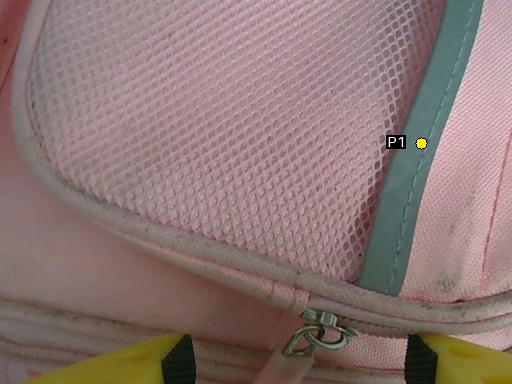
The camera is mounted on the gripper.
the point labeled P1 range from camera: 9.0 centimeters
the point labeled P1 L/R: Right
